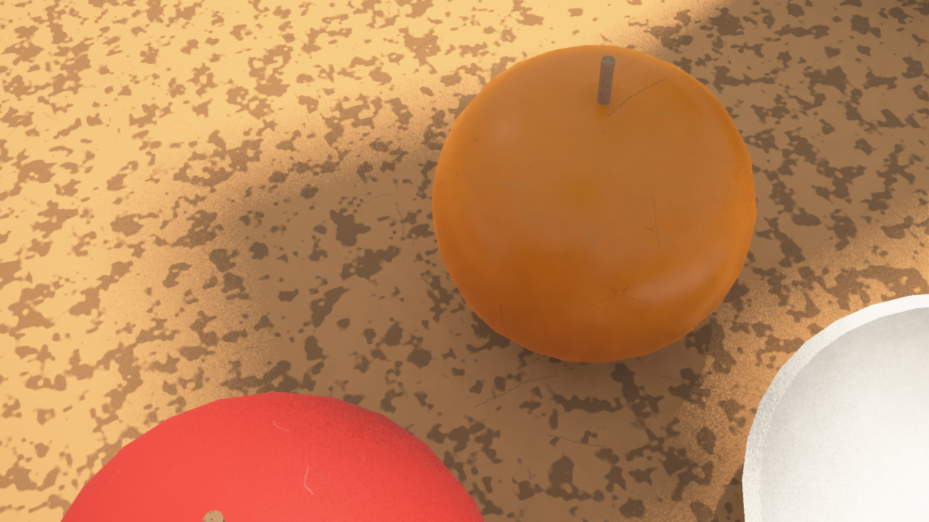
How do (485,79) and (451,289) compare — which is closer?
(451,289)

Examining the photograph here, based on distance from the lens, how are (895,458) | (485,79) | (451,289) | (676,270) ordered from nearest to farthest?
(676,270) < (895,458) < (451,289) < (485,79)

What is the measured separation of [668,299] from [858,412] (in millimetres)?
51

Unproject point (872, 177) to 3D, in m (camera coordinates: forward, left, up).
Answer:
(0.266, -0.103, 0.021)

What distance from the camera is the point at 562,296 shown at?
19.6cm

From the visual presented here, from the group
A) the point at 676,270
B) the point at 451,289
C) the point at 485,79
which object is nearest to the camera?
the point at 676,270

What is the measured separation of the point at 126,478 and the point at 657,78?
0.120 meters

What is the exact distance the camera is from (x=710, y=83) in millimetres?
286

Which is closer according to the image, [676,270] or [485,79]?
[676,270]

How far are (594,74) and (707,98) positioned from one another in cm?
2.3

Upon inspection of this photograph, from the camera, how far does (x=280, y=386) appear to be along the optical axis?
0.234 meters

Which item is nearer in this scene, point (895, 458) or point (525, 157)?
point (525, 157)

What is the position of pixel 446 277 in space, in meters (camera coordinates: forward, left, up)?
(0.251, 0.004, -0.004)

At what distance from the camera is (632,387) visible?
232mm

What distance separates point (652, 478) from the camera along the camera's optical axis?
0.219 m

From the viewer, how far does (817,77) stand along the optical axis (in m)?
0.287

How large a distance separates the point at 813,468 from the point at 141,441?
0.129m

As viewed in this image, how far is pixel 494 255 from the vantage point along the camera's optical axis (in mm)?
199

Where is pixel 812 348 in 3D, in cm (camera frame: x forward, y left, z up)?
(20.5, -6.8, -1.7)

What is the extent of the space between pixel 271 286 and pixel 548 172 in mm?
87

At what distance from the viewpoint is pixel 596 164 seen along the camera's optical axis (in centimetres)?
19.1

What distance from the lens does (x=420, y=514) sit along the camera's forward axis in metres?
0.151

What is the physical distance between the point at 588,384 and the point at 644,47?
0.110m
